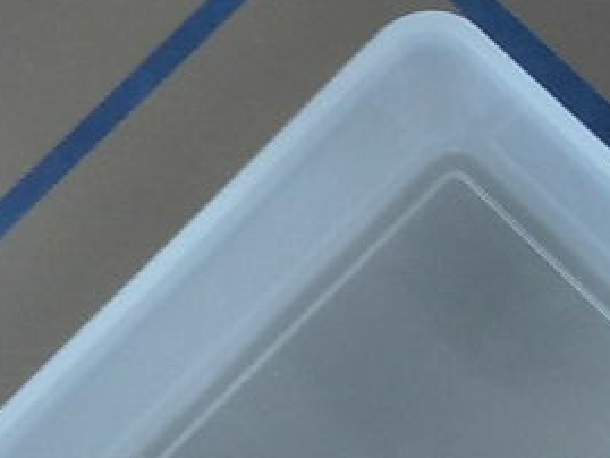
(1) Straight-line distance, pixel 549,450 to the box seen at 268,218? I need it in m. Just the number.
Solution: 0.108
(2) From the camera, how far is the box seen at 268,218? I need it in m. Just the number.
Solution: 0.333
(3) Can you measure pixel 23,5 to pixel 502,5? I need it in m. Just the number.
Solution: 0.165
(4) Distance between pixel 495,386 and pixel 314,137 please
I need it in m. Just the number.
Solution: 0.094
(5) whats closer to the camera pixel 481,443 or pixel 23,5
Solution: pixel 481,443
(6) How far is pixel 502,5 from where the picture was taken? I need it in m. Just the number.
Solution: 0.326
(7) depth of pixel 314,137
I need it in m. Just the number.
Solution: 0.334
(8) please estimate depth for pixel 549,450
I need it in m. Just the number.
Solution: 0.309
